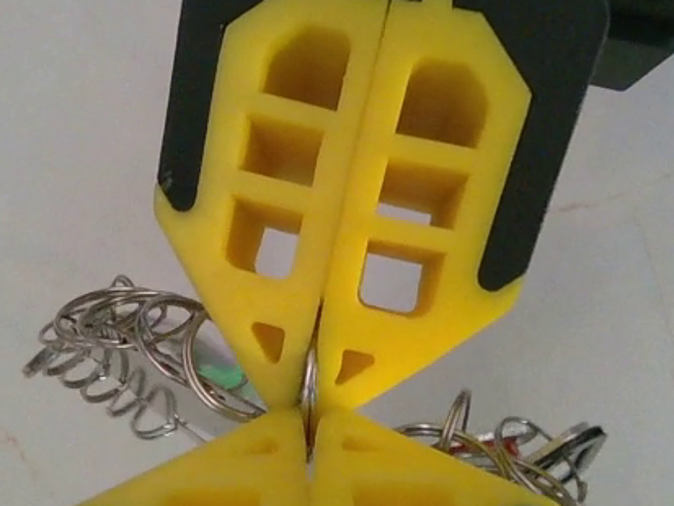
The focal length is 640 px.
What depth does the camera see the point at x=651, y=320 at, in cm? About 25.6 cm from the camera.
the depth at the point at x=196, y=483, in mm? I'd say 72 mm.
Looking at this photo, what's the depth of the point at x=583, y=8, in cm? Roughly 7.5 cm.
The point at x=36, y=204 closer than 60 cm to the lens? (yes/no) yes
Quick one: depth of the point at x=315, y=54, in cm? 8.5 cm.
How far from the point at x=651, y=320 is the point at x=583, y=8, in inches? Around 8.3 in, point to point.
